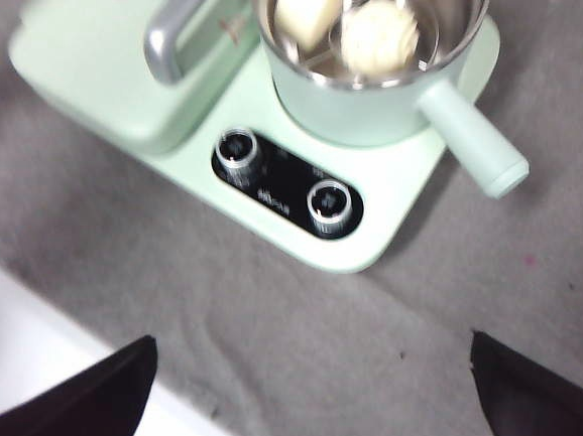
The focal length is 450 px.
Input: farther from the fingertips — the steamer or the white ridged bun located at column 380, row 34?
Output: white ridged bun
Input: To head to the smooth cream bun located at column 306, row 18, should the steamer move down or up in the image?
Output: up
